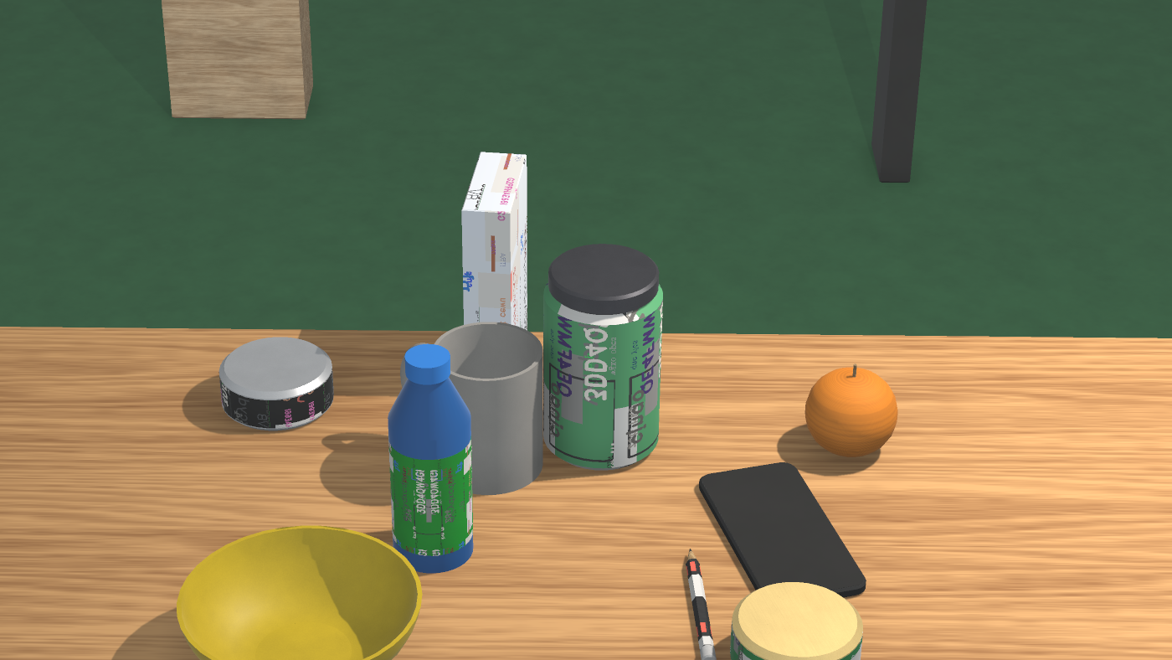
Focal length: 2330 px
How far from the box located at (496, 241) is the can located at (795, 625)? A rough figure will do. They're about 0.4 metres apart.
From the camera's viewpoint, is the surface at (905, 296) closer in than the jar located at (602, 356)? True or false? false
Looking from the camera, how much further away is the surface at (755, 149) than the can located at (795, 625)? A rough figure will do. by 2.7 metres
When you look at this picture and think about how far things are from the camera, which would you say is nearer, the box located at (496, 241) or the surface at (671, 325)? The box located at (496, 241) is in front.
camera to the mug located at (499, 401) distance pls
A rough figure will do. Its depth is about 1.6 metres.
